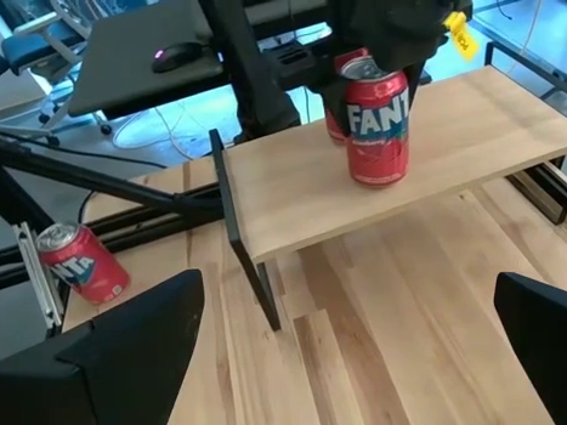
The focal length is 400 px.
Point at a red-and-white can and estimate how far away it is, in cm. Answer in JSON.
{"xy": [75, 255], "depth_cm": 49.5}
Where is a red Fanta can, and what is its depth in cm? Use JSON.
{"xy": [340, 58], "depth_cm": 35.2}
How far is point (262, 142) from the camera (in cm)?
52.1
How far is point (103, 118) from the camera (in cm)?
271.7
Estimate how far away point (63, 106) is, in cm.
284.4
